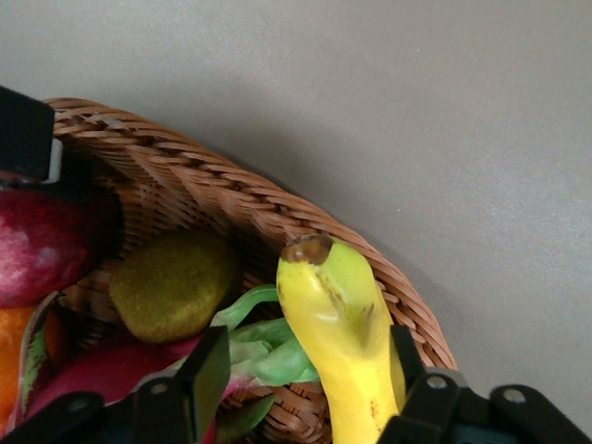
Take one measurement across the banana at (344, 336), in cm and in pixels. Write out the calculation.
Physical size ≈ 3.8 cm
Opposite edges: (306, 352), (390, 319)
Size in the image = √((390 − 306)² + (352 − 319)²) = 90 px
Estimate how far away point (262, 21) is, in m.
0.252
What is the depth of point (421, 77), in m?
0.243
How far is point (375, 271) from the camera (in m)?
0.188
